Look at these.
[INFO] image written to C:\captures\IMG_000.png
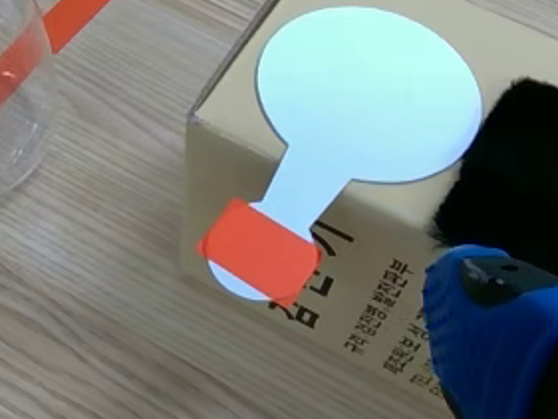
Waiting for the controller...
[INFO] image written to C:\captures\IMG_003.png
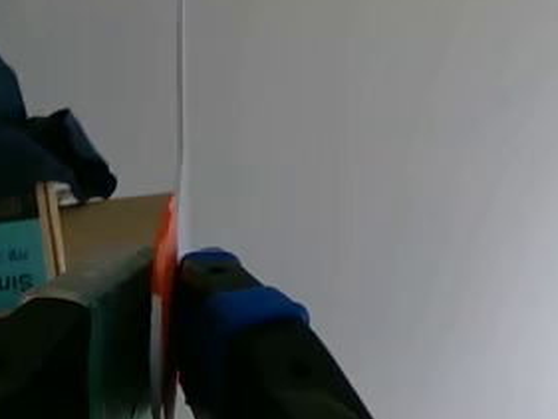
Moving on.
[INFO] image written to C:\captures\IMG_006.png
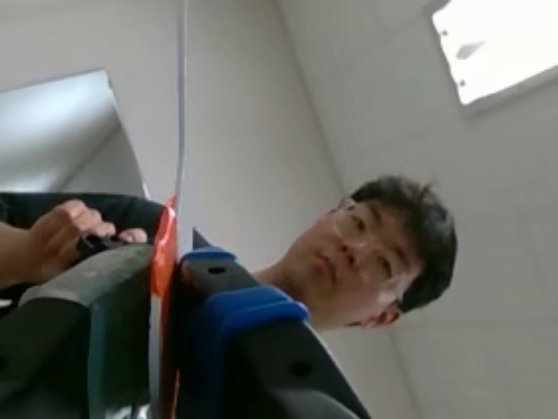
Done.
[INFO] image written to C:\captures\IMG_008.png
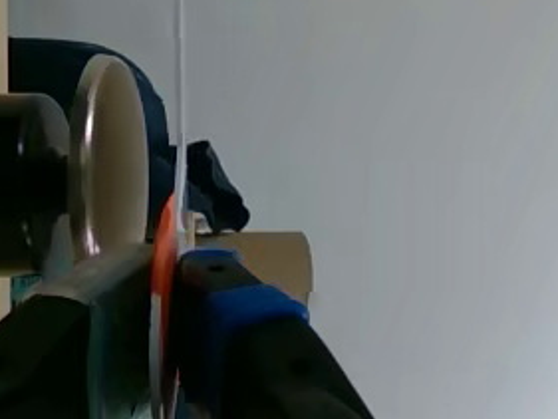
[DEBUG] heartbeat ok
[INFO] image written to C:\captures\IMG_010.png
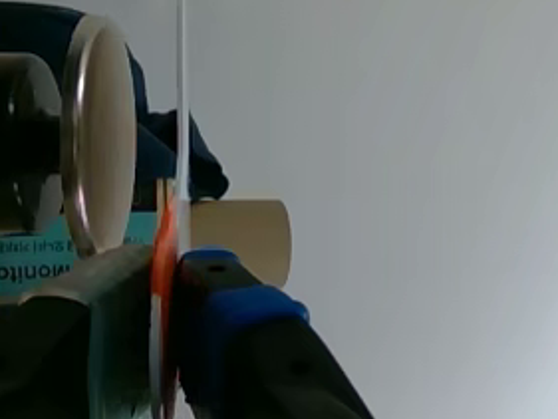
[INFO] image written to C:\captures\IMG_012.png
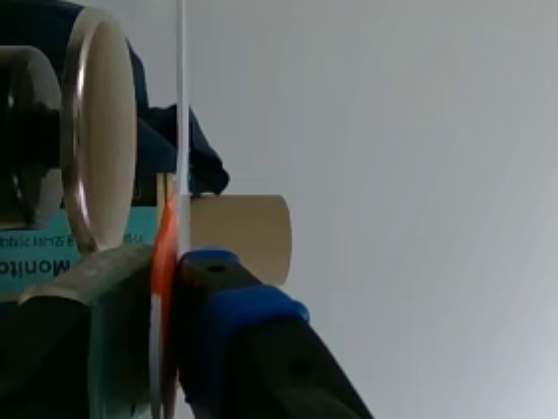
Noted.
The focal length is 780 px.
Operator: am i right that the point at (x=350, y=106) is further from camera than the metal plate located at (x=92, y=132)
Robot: yep
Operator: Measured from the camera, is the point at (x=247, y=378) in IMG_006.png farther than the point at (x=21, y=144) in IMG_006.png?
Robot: nope
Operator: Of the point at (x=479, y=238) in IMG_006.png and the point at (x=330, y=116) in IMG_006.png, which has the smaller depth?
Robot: point at (x=479, y=238) in IMG_006.png
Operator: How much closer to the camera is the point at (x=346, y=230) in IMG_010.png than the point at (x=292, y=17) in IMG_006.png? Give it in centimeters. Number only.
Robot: 147.5
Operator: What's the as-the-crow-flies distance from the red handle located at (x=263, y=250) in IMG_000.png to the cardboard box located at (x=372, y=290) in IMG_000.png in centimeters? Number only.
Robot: 5.7
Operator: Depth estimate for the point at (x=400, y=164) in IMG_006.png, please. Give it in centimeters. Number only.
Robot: 237.0
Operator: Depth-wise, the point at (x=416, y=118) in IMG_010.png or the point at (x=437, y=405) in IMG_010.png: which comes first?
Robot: point at (x=416, y=118) in IMG_010.png
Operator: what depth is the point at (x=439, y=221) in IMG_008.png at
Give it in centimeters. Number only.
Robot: 115.3
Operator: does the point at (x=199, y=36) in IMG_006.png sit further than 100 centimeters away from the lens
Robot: yep
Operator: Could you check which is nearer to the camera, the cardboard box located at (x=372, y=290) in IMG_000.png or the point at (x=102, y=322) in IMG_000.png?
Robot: cardboard box located at (x=372, y=290) in IMG_000.png
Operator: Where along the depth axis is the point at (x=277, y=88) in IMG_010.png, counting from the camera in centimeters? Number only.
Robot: 103.4
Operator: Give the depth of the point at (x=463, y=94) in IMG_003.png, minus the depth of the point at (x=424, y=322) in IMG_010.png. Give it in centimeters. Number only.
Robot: -26.6
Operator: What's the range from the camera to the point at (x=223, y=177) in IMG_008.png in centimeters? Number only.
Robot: 71.0
